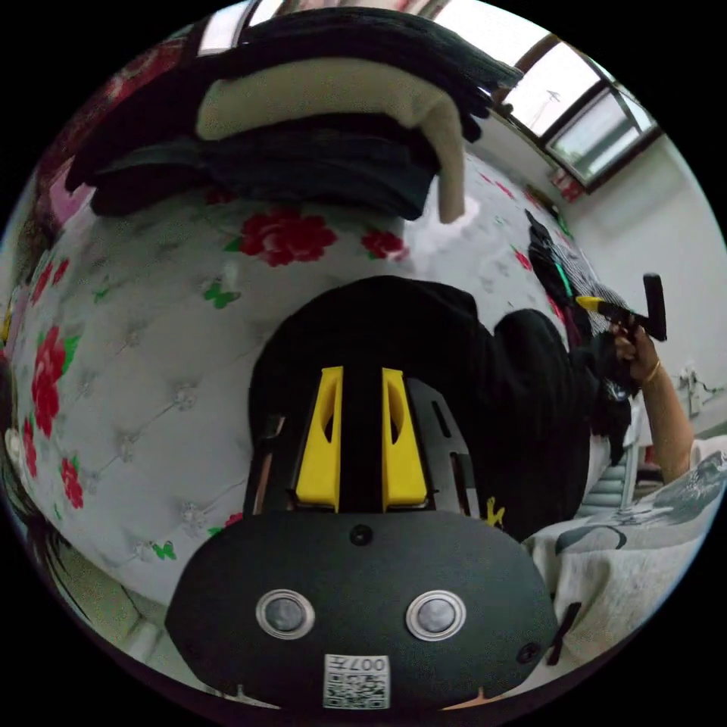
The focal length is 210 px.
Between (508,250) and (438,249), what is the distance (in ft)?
1.089

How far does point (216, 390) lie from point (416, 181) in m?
0.408

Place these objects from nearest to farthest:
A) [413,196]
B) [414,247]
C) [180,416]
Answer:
[180,416]
[413,196]
[414,247]

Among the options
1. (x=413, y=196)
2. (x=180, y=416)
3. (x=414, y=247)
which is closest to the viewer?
(x=180, y=416)

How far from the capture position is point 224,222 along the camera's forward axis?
273 millimetres

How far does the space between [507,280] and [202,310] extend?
2.116ft

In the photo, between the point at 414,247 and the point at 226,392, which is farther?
the point at 414,247

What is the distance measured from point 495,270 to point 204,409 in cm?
64.1

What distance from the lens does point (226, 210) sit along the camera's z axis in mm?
280

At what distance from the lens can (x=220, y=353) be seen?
229mm

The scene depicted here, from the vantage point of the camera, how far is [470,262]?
41.7 centimetres

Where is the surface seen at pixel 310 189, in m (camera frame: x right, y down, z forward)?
(-0.092, -0.291, 0.264)

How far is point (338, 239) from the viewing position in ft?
1.062

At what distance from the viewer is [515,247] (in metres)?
0.540

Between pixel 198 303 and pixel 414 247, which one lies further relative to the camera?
pixel 414 247

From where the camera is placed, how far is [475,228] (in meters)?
0.481

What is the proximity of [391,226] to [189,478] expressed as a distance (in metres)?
0.531

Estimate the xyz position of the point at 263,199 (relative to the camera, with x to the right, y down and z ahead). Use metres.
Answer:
(-0.194, -0.321, 0.296)

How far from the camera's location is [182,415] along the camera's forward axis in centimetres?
19.6

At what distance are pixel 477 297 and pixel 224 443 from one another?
49.2cm

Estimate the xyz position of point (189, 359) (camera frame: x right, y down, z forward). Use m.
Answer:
(-0.225, -0.013, 0.214)

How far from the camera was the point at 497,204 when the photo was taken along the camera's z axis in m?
0.645
